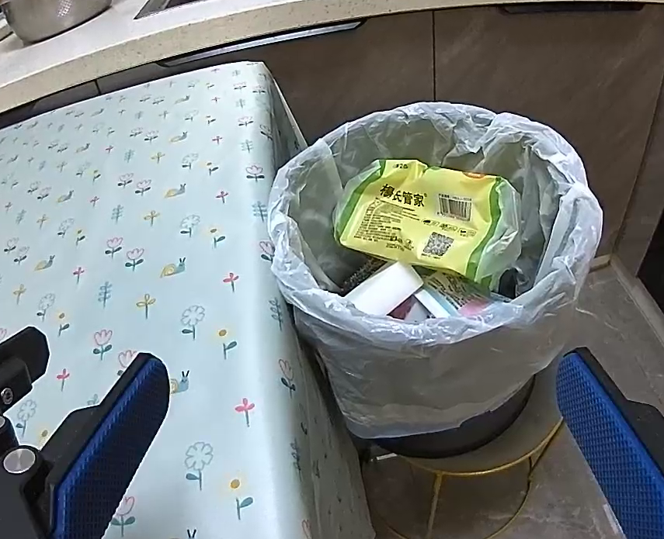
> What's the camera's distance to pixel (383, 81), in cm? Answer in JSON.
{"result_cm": 69.0}
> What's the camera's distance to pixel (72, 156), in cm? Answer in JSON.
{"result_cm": 49.3}
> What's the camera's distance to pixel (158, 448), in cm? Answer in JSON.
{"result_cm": 24.4}
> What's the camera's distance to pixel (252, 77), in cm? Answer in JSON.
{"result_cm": 55.7}
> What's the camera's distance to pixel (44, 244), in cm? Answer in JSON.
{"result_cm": 38.7}
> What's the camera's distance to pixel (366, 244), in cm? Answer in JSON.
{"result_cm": 42.7}
